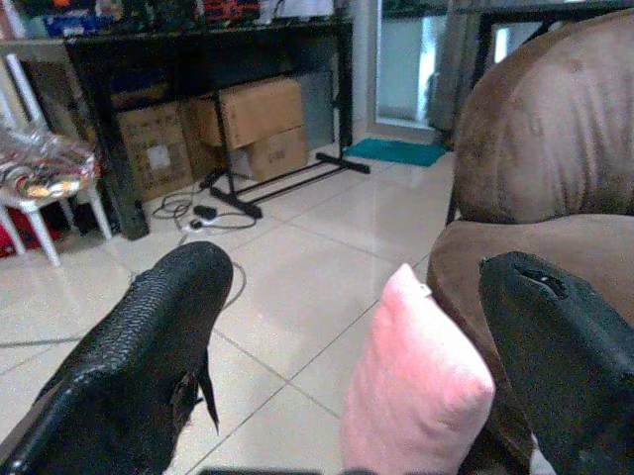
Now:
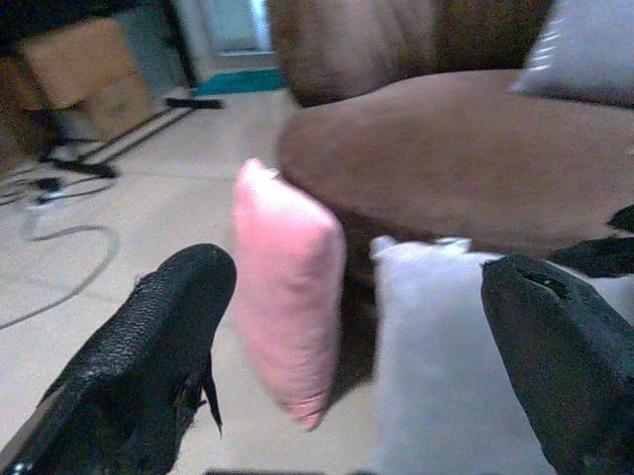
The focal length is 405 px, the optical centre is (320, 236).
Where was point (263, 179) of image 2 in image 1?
[416, 294]
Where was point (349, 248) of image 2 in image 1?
[492, 400]
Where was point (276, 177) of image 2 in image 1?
[430, 296]
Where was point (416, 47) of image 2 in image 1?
[609, 183]
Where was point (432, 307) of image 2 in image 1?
out of view
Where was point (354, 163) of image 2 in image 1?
hidden
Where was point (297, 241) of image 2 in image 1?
[442, 384]
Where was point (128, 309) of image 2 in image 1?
on the gripper
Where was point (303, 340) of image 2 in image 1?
out of view
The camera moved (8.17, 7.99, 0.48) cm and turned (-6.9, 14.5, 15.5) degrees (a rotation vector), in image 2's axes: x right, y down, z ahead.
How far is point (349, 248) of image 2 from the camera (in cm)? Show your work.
Same point in image 1: (492, 400)
Lens distortion: small
With the camera's turn undone = (492, 400) rotated by (6.9, -14.5, -15.5) degrees = (405, 303)
Shift in x = 405 - 349 = 56 px
Pixels from centre = 405 - 320 = 85 px
Depth = (focal length · move right - pixels from centre · move ahead) / shift = (405 · 8.17 - 85 · 0.48) / 56 = (3308.85 - 40.8) / 56 = 3268.05 / 56 = 58.4 cm
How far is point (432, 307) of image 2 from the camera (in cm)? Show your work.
Same point in image 1: out of view, so can't triangulate
Estimated depth ≈ 41.4 cm
